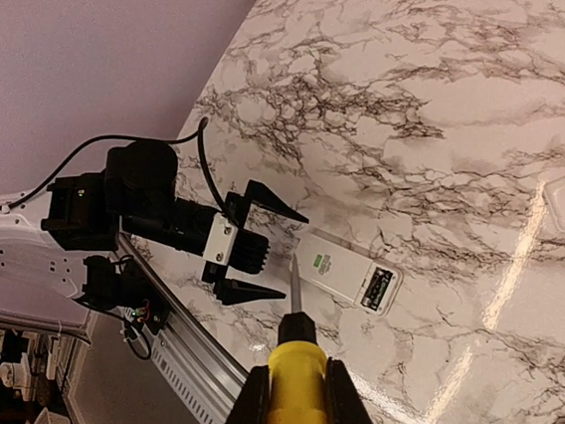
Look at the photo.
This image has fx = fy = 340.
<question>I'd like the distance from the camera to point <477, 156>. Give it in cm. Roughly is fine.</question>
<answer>34 cm</answer>
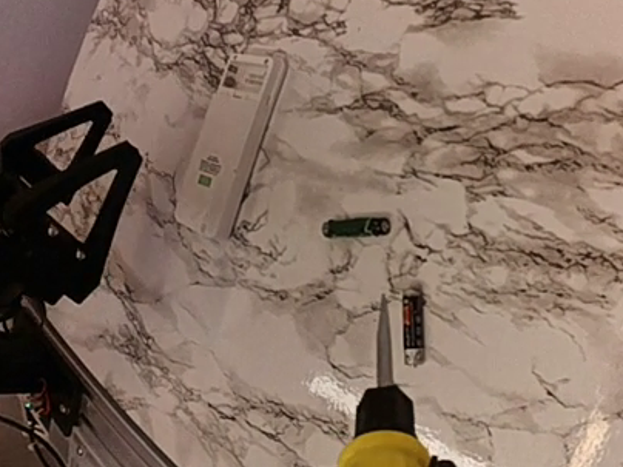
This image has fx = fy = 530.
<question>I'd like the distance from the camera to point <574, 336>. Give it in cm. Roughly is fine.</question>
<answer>23 cm</answer>
